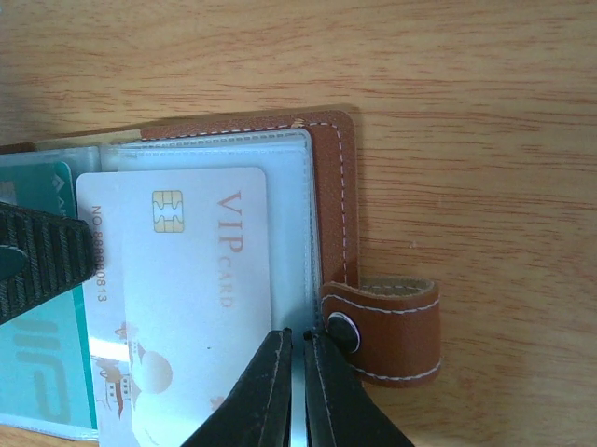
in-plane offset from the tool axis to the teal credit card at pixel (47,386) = Left: 8.1 centimetres, down: 2.8 centimetres.
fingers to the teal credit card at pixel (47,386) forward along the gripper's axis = 1.0 centimetres.
